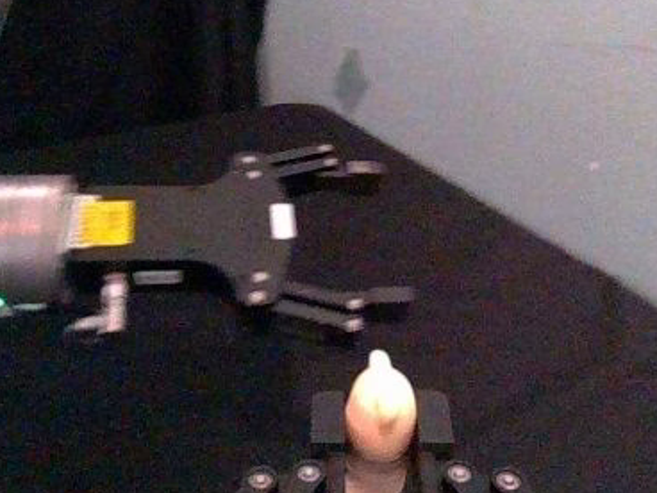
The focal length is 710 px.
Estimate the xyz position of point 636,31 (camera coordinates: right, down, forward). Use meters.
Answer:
(0.203, -0.141, 0.446)

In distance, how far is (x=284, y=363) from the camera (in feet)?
1.45

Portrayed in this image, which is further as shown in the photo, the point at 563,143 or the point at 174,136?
the point at 174,136

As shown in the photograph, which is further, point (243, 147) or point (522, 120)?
point (243, 147)

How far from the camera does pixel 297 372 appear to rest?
43.5 cm

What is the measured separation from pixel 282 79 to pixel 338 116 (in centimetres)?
15.5

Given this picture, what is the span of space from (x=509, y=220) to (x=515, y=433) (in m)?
0.24

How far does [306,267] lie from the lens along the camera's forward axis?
1.768 ft

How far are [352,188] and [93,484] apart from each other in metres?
0.20

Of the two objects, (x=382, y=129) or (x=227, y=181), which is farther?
(x=382, y=129)

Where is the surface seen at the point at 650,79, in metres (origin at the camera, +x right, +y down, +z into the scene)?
(0.212, -0.109, 0.447)

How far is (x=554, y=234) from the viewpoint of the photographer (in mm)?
563

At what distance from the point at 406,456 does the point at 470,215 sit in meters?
0.46

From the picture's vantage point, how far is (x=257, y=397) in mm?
417

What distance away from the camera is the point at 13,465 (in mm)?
371

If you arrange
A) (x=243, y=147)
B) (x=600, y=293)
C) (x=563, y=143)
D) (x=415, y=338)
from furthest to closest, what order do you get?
1. (x=243, y=147)
2. (x=563, y=143)
3. (x=600, y=293)
4. (x=415, y=338)

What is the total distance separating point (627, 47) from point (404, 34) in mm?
254

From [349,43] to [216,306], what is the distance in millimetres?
383

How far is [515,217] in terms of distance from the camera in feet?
1.96

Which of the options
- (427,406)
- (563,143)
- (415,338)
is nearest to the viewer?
(427,406)

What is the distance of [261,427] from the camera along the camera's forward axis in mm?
396

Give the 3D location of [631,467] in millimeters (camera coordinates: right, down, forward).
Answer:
(159, 115, 373)

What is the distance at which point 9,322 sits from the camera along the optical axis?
47.4 cm
